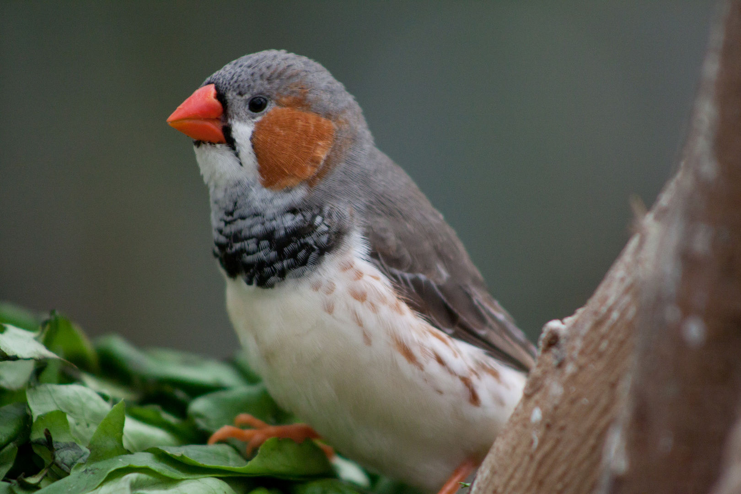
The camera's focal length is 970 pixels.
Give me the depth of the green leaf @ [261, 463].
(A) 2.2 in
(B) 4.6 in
(B) 4.6 in

